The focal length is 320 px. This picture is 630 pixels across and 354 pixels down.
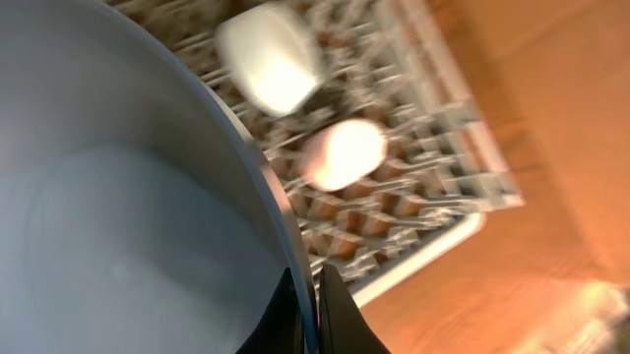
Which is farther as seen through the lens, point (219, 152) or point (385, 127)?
point (385, 127)

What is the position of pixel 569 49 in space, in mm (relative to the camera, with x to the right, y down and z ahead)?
(335, -164, 411)

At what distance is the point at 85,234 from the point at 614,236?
64.2 centimetres

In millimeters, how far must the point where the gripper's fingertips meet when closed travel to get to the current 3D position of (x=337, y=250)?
311

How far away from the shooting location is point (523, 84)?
48.4cm

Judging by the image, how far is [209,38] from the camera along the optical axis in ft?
1.207

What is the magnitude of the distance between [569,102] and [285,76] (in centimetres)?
40.1

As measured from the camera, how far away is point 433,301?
435 mm

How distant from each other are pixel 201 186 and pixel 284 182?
0.269 meters

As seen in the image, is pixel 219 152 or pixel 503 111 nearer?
pixel 219 152

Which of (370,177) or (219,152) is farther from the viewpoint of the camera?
(370,177)

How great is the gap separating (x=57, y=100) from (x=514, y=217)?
1.797ft

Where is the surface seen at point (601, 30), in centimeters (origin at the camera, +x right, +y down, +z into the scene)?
(34.1, -17.0, 37.3)

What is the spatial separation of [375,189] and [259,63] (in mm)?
214

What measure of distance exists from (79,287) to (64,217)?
1.26 inches

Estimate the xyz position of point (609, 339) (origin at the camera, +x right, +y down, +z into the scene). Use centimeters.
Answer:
(46.3, 25.6, 49.4)

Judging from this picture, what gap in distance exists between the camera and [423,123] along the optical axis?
437 mm

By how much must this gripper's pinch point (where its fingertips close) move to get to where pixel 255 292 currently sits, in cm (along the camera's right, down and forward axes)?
(-2.1, 0.9, 2.6)

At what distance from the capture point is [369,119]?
425 mm

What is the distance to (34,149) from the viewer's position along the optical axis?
0.441 ft

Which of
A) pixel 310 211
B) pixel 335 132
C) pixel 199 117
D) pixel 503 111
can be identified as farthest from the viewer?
pixel 503 111

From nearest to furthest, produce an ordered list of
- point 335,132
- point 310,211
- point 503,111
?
point 335,132
point 310,211
point 503,111

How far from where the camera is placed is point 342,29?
42.2cm

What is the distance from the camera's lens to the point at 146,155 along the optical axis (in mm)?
128

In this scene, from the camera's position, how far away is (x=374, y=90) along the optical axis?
0.428m

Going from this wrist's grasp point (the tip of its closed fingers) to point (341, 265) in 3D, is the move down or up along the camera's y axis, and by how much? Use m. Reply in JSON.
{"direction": "down", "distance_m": 0.077}

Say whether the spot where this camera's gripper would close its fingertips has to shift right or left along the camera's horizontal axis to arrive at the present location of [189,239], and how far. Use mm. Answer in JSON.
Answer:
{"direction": "left", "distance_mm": 49}
